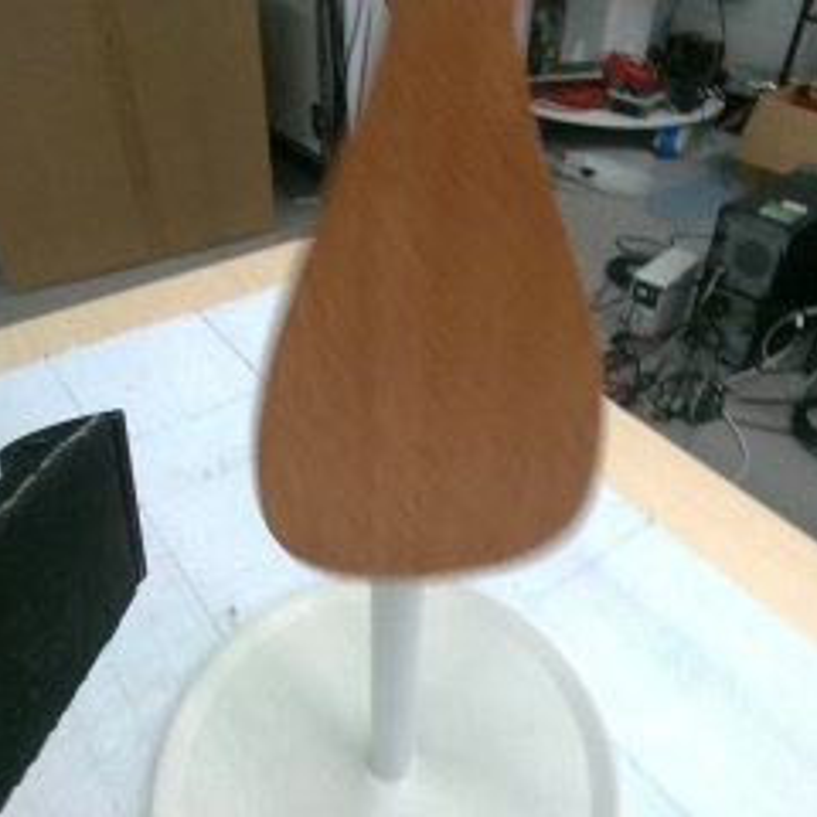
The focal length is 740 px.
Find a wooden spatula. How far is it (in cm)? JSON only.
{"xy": [430, 413], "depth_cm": 15.3}
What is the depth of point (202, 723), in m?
0.35
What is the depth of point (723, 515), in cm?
49.1
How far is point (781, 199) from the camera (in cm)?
158.4
